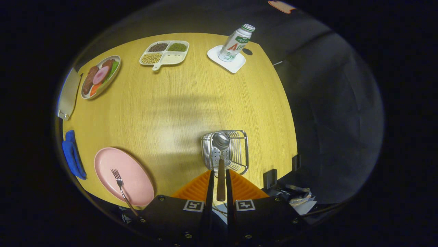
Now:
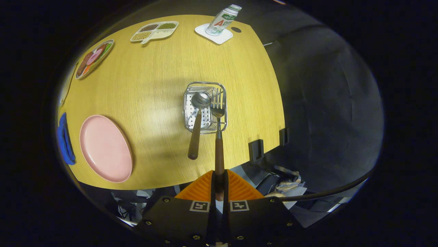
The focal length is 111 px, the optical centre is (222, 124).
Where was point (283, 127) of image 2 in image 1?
[295, 153]
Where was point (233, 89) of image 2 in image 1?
[249, 124]
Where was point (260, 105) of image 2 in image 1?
[275, 137]
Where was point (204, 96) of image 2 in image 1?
[223, 138]
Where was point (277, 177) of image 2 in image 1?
[288, 195]
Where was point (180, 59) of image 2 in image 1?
[196, 93]
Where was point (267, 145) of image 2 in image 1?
[280, 173]
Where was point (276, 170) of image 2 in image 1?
[287, 189]
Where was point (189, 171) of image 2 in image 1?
hidden
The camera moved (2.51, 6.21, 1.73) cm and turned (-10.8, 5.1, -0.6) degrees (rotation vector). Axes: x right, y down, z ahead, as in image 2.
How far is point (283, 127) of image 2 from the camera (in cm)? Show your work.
In image 1: (295, 153)
Lens distortion: too large to triangulate
Estimated depth ≈ 45.4 cm
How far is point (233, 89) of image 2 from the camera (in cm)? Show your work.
In image 1: (249, 124)
Lens distortion: too large to triangulate
Estimated depth ≈ 33.4 cm
